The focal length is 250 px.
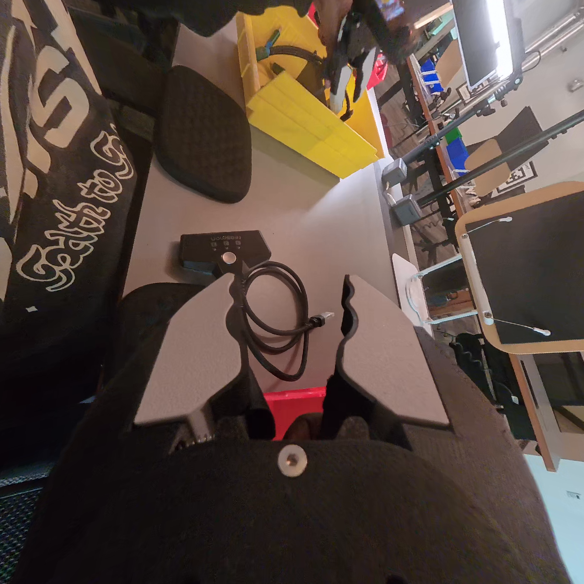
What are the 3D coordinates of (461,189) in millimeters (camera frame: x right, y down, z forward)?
(1331, -800, 1920)

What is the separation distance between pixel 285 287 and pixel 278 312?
0.139 ft

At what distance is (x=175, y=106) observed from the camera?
0.297 metres

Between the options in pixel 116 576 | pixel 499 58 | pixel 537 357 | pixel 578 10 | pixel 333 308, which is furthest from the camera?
pixel 578 10

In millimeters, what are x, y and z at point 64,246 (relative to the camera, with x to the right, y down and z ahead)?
(-190, -38, 205)

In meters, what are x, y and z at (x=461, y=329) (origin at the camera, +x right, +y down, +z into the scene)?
(2.347, 0.524, 3.391)

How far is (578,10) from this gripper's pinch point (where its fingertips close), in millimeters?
6905

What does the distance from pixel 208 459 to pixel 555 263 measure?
26.98 inches

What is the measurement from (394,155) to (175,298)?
4.184m

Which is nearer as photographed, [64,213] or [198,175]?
[64,213]

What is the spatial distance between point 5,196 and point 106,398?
0.584 ft

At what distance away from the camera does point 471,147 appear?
3035 mm

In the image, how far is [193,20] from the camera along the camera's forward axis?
0.309 meters

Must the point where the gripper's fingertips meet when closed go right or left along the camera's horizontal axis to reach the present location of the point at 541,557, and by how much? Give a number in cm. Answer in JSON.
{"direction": "right", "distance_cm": 4.3}

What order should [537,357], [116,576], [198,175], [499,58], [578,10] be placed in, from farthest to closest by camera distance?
1. [578,10]
2. [537,357]
3. [499,58]
4. [198,175]
5. [116,576]

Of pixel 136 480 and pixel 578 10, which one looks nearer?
pixel 136 480

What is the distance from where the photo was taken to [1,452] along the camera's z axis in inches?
8.68

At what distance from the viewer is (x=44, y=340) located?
8.27 inches

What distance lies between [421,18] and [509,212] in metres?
0.829

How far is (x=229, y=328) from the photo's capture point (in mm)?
91

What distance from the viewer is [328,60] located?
396mm

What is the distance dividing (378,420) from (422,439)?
11mm

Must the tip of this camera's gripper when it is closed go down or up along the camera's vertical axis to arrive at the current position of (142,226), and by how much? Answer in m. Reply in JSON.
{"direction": "up", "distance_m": 0.059}

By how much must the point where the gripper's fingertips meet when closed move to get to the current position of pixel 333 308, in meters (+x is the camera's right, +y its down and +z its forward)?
(0.073, 0.037, 0.284)

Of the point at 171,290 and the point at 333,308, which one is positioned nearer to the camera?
the point at 171,290

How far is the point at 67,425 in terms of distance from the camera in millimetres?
242

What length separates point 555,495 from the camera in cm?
307.9
